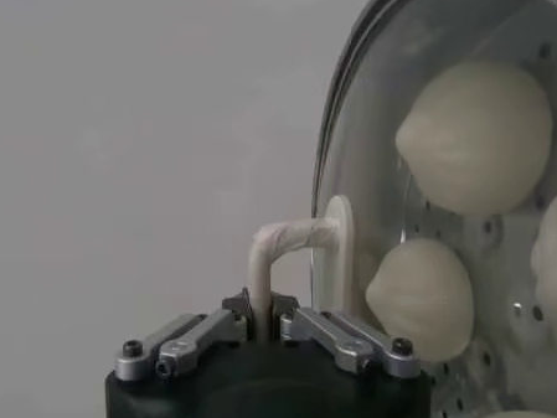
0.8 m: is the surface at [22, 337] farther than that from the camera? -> no
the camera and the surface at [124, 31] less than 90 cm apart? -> yes
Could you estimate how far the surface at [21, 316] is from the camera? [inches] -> 16.2 in
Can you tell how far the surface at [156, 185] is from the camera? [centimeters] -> 44.2 cm
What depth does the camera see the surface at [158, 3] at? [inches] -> 17.3 in
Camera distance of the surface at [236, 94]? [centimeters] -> 45.8 cm
